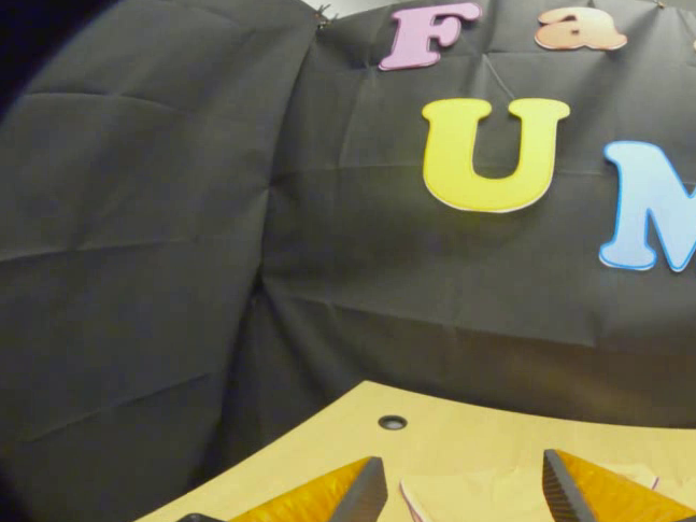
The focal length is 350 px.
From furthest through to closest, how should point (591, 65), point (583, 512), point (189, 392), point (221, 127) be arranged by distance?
point (221, 127)
point (189, 392)
point (591, 65)
point (583, 512)

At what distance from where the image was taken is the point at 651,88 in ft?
1.630

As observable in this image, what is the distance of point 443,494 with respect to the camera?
0.361 meters

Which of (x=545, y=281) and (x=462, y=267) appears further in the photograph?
(x=462, y=267)

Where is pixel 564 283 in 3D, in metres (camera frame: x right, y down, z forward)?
(0.443, 0.045, 0.607)

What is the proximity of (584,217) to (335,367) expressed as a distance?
766mm

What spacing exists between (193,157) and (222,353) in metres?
0.630

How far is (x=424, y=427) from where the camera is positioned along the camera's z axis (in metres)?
0.567

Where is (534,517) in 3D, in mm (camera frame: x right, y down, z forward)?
(208, 379, 277)

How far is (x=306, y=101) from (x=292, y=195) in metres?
0.397

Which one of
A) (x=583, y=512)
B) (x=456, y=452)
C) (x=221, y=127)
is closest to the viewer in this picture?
(x=583, y=512)

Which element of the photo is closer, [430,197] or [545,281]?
[545,281]

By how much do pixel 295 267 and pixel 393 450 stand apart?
2.142 ft

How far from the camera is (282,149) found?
43.43 inches

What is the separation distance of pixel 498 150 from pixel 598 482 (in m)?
0.805

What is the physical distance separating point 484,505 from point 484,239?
0.599 metres

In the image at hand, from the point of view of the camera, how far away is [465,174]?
763 mm

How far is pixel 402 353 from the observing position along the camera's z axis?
31.41 inches

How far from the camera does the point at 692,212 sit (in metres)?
0.439

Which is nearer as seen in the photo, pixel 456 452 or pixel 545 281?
pixel 456 452

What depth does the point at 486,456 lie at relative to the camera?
44.8cm

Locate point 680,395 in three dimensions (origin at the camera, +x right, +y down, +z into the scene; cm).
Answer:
(66.5, 30.9, 40.3)

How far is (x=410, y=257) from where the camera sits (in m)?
0.813
